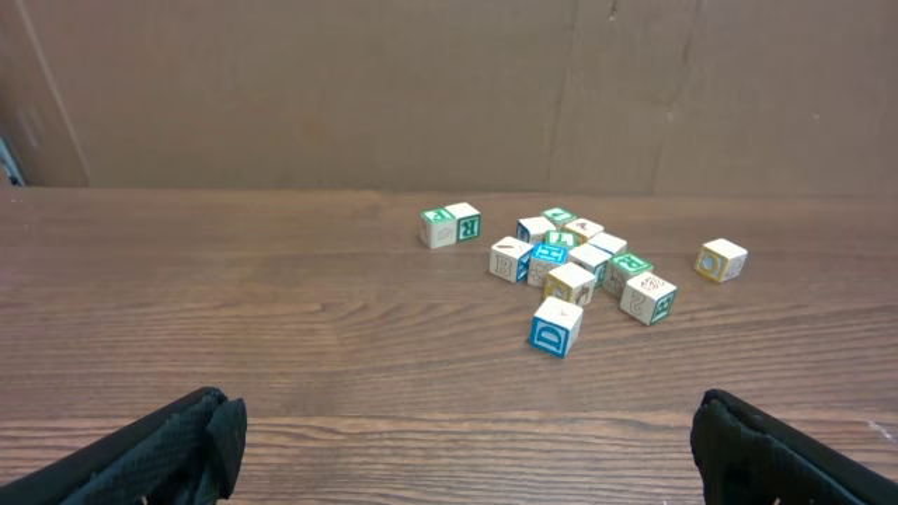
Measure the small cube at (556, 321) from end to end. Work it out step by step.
Actual size ≈ 4.0 cm
Endpoints: (546, 351), (564, 302)
Size in the image = √((564 - 546)² + (351 - 302)²) = 52 px
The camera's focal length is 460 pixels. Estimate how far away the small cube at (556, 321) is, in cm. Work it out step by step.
Depth = focal length · actual size / size in the image = 460 · 4.0 / 52 = 35.4 cm
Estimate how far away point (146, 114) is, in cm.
59.8
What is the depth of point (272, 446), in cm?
27.6
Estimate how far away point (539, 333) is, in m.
0.350
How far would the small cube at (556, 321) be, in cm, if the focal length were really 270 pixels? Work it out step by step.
Depth = focal length · actual size / size in the image = 270 · 4.0 / 52 = 20.8 cm
